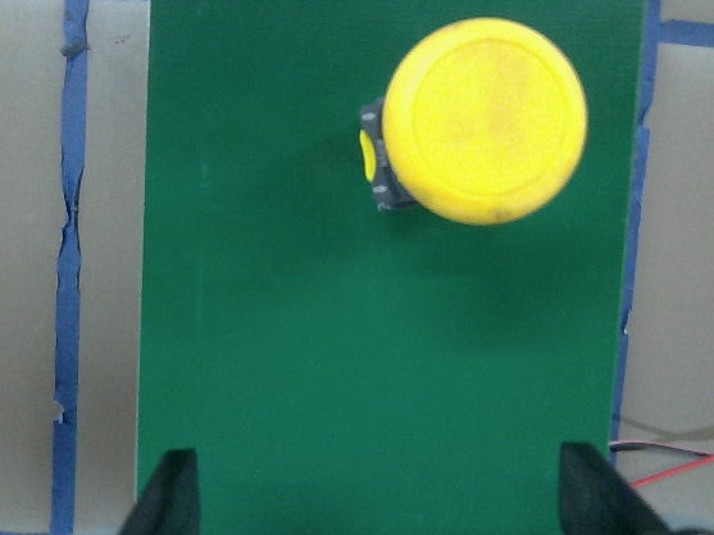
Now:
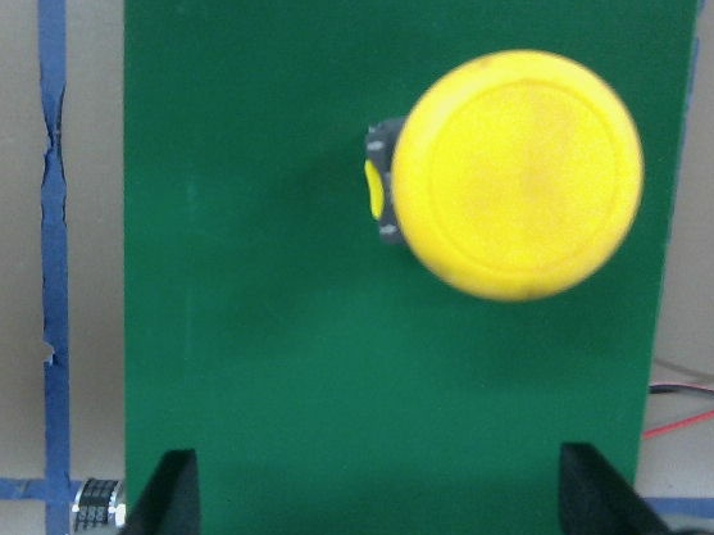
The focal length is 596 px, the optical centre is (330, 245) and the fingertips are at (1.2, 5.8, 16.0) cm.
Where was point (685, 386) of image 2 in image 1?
[651, 444]
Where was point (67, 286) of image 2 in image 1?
[78, 349]
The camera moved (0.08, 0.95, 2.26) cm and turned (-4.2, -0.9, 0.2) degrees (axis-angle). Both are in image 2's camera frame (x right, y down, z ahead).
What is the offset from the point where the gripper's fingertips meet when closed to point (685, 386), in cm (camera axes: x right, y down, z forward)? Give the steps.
In image 1: (651, 444)
Lens distortion: small
Corrected for the turn = (651, 444) rotated by (4.2, 0.9, -0.2) degrees = (657, 397)
Parallax in x = 657 − 685 = -28 px
Pixels from centre = 657 − 330 = 327 px
Depth = (focal length × move right − pixels from centre × move ahead) / parallax = (596 × 0.08 − 327 × 2.26) / (-28) = (47.68 − 739.02) / (-28) = -691.34 / (-28) = 24.7 cm
Right of the camera = (x − centre x) × depth / focal length = (685 − 330) × 24.7 / 596 = 14.7 cm
Down from the camera = (y − centre y) × depth / focal length = (386 − 245) × 24.7 / 596 = 5.8 cm
From the fingertips = (right, down, depth) − fingertips = (14.7, 5.8, 24.7) − (1.2, 5.8, 16.0) = (13.5, 0.0, 8.7) cm
Between the fingers? no
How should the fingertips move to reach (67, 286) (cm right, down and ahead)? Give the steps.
In image 1: (78, 349)
Lens distortion: small
Corrected for the turn = (78, 349) rotated by (4.2, 0.9, -0.2) degrees = (92, 305)
Parallax in x = 92 − 67 = 25 px
Pixels from centre = 92 − 330 = -238 px
Depth = (focal length × move right − pixels from centre × move ahead) / parallax = (596 × 0.08 − (-238) × 2.26) / 25 = (47.68 − (-537.88)) / 25 = 585.56 / 25 = 23.4 cm
Right of the camera = (x − centre x) × depth / focal length = (67 − 330) × 23.4 / 596 = -10.3 cm
Down from the camera = (y − centre y) × depth / focal length = (286 − 245) × 23.4 / 596 = 1.6 cm
From the fingertips = (right, down, depth) − fingertips = (-10.3, 1.6, 23.4) − (1.2, 5.8, 16.0) = (-11.5, -4.2, 7.4) cm
Between the fingers? no
